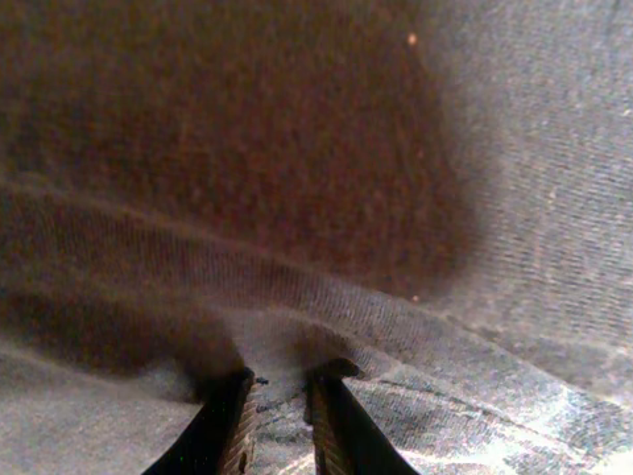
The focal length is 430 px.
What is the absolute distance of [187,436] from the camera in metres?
0.062

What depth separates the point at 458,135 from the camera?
0.064 metres

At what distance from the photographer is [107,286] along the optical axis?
0.229ft

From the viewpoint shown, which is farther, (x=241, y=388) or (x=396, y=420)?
(x=396, y=420)

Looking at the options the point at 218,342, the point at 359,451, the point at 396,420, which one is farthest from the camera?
the point at 396,420

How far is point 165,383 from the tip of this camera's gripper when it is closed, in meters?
0.026

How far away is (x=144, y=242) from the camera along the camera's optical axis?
0.215 ft

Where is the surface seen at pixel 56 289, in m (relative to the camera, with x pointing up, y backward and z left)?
(-0.009, -0.069, 0.044)

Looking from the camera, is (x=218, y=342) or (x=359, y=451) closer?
(x=359, y=451)

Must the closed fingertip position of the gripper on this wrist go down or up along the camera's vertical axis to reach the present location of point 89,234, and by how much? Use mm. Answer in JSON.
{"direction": "up", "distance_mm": 34}

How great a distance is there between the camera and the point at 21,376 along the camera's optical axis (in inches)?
3.16

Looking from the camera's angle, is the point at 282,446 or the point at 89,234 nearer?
the point at 89,234

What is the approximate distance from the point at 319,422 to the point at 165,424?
0.037 metres

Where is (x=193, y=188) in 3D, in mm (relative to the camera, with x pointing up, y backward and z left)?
(7, -60, 18)

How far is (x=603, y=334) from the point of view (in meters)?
0.091

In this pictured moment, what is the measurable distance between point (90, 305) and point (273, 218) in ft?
0.120

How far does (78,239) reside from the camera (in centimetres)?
6.4

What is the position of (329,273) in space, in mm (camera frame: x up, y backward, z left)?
(-6, -71, -2)

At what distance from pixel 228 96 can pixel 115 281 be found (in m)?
0.037

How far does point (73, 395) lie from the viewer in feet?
0.278

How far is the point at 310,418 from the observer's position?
97mm

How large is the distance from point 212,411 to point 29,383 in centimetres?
4.2

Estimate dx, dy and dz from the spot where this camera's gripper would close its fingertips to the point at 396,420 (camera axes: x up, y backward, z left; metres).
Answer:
(-0.010, -0.008, -0.026)

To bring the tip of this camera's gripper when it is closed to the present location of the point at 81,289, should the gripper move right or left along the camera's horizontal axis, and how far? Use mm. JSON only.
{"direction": "left", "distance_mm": 32}

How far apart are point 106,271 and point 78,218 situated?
10 mm

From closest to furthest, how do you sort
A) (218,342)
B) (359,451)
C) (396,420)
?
1. (359,451)
2. (218,342)
3. (396,420)

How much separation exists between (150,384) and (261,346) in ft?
0.081
